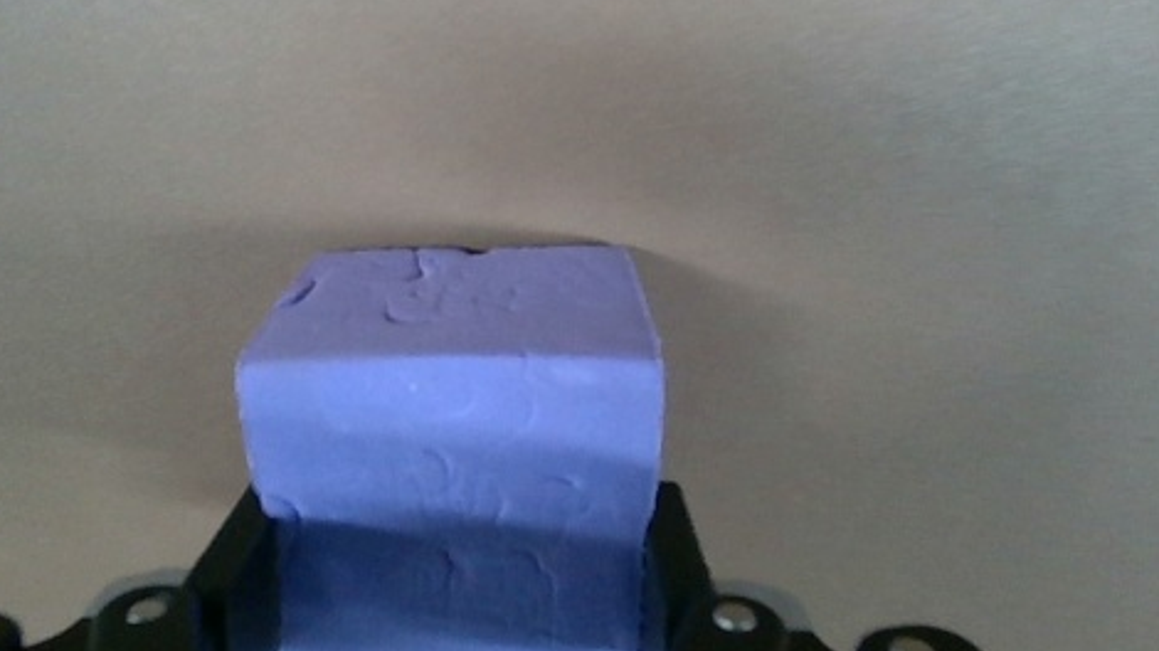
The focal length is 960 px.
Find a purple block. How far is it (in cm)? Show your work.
Location: (450, 405)
Endpoints: (258, 488), (655, 483)
Apparent size = sqrt((655 - 258)**2 + (488 - 483)**2) = 397 px
True size ~ 5.7 cm
Depth = focal length * true size / apparent size = 960 * 5.7 / 397 = 13.8 cm
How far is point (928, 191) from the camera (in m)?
0.189
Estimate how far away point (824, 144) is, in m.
0.187
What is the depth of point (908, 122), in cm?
18.6
